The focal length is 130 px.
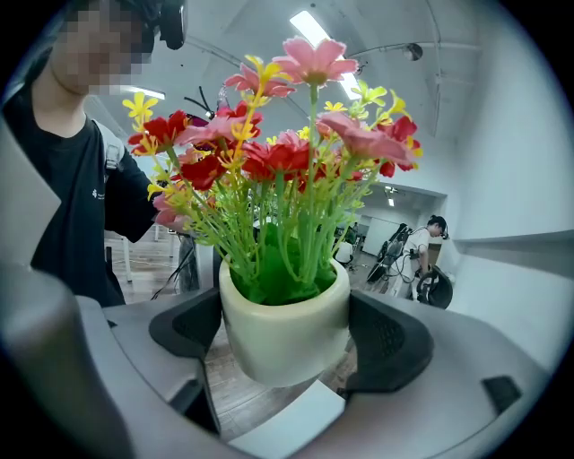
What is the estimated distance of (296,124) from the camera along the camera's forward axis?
3.036 meters

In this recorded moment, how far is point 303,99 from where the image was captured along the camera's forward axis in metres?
2.140

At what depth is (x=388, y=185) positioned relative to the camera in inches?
83.14

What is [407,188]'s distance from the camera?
189.7cm

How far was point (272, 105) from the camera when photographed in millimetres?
2484

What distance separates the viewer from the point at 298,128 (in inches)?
126.99

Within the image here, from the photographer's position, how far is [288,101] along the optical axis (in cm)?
221.9
